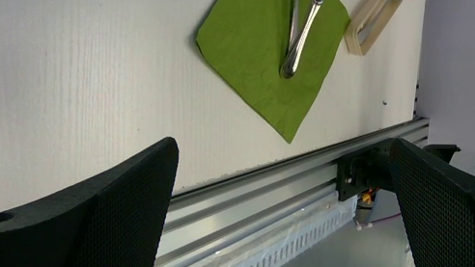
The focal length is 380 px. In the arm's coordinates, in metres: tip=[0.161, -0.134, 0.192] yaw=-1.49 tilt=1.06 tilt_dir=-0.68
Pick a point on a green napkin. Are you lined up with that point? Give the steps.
Green napkin: at (243, 35)
Spot straight below the gripper: (75, 90)
Error right in the picture ≈ 0.163 m
Error up in the picture ≈ 0.034 m
Picture right, in the arm's axes = (cos(yaw), sin(yaw)) = (cos(-1.49), sin(-1.49)) = (0.081, -0.997)
Picture up, in the arm's axes = (-sin(yaw), cos(yaw)) = (0.997, 0.081)
Move = error right × picture right + error up × picture up = 0.163 × (0.081, -0.997) + 0.034 × (0.997, 0.081) = (0.047, -0.160) m
Target = tip + move = (0.161, -0.134) + (0.047, -0.160) = (0.208, -0.294) m
Length of the move = √(0.047² + (-0.160)²) = 0.167 m
Lined up (within 0.02 m)? 0.167 ≥ 0.02, so no
